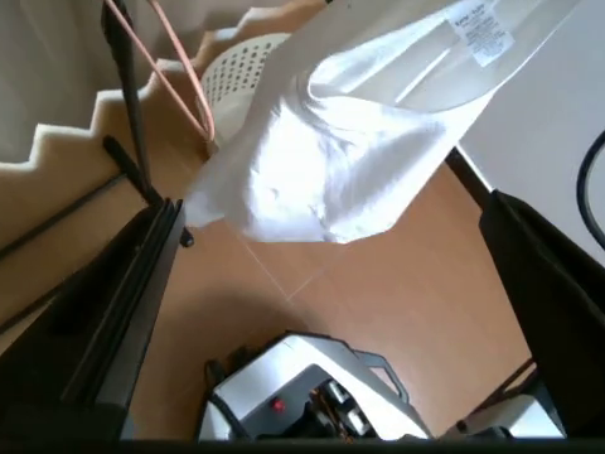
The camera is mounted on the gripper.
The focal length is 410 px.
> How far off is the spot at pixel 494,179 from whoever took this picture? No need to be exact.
1.5 m
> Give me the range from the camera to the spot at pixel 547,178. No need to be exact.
1.3 m
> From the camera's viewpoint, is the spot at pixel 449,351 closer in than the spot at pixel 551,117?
No
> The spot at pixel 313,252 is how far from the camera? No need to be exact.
1.4 m
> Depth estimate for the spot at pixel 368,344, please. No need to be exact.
1.3 m
